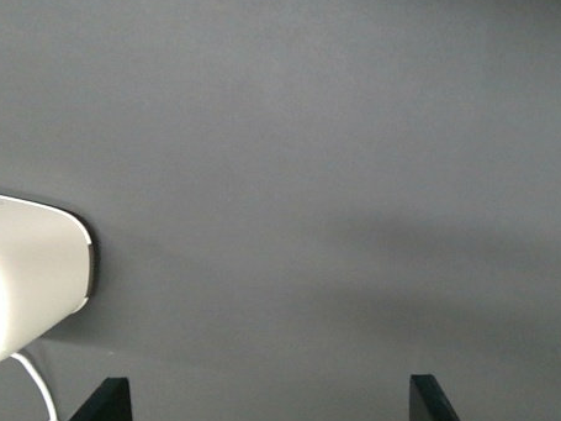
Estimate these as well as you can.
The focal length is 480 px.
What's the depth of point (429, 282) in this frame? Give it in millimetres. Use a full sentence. Point (429, 282) has a depth from the camera of 534 mm.
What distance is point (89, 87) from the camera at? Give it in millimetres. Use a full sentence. The distance between the lens and point (89, 87) is 547 mm.
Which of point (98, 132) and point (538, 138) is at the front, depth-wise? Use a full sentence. In the comparison between point (98, 132) and point (538, 138), the closer to the camera is point (538, 138).
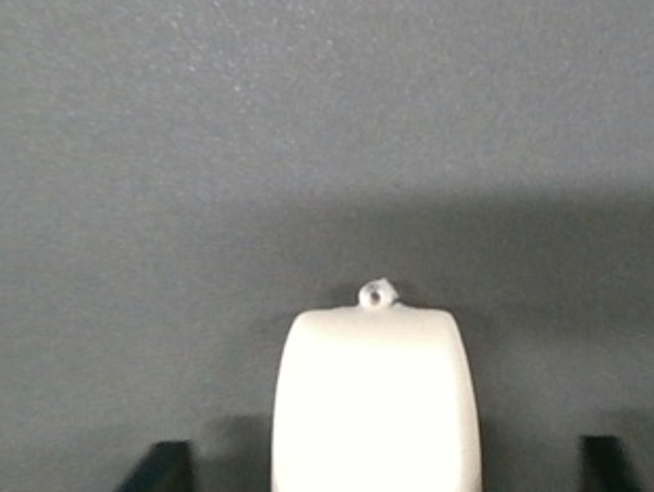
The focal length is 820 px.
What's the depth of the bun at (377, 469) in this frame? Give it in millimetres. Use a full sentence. The bun at (377, 469) has a depth from the camera of 136 mm.
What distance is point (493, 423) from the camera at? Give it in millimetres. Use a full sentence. The distance between the lens and point (493, 423) is 169 mm.
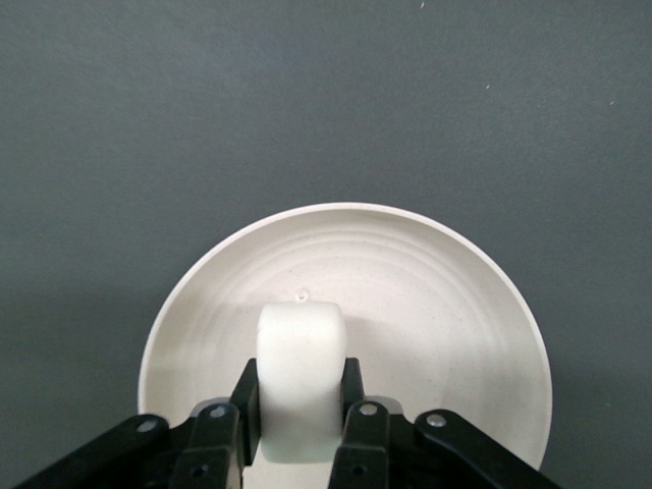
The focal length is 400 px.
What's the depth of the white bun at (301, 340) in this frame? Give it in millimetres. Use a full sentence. The white bun at (301, 340) has a depth from the camera of 146 mm.
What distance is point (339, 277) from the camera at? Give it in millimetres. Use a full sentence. The distance between the lens and point (339, 277) is 204 mm.
